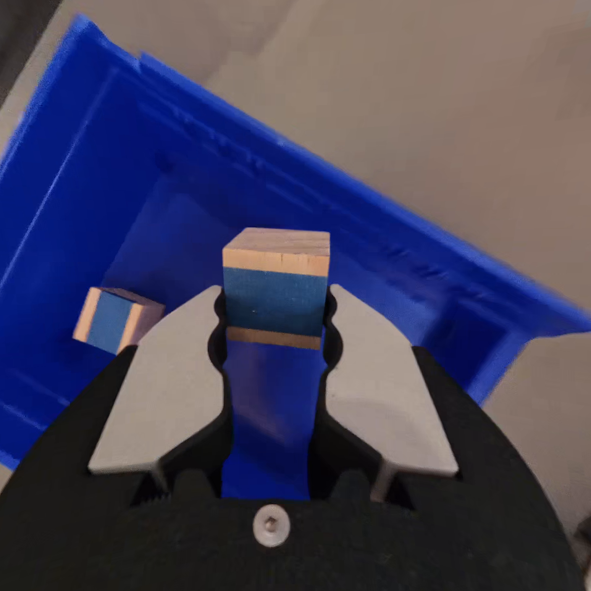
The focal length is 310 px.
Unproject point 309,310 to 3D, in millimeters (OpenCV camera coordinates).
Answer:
(5, 6, 117)

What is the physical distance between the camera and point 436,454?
0.208 ft

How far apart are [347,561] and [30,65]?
375 mm

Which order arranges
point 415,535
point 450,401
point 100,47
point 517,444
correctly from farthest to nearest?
point 517,444
point 100,47
point 450,401
point 415,535

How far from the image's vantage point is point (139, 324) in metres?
0.212

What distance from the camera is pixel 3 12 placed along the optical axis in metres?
0.246

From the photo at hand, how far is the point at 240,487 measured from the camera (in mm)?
211

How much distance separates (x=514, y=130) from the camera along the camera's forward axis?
248 millimetres

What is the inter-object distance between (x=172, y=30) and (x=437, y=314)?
303 millimetres

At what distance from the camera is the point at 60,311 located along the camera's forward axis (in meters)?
0.221

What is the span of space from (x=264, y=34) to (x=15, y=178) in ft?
0.678

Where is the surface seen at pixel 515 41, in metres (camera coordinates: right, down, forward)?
(0.160, -0.184, 0.248)

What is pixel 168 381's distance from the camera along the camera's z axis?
0.077 metres

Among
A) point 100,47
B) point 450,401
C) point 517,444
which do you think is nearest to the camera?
point 450,401

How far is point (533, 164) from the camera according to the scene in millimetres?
248

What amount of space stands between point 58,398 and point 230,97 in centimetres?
25.4

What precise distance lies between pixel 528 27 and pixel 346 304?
0.282 metres

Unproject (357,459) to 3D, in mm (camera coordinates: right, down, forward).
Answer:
(13, 35, 65)

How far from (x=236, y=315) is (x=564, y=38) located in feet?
1.043

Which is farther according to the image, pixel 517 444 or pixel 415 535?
pixel 517 444

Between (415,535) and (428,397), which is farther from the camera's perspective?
(428,397)

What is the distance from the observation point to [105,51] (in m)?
0.155
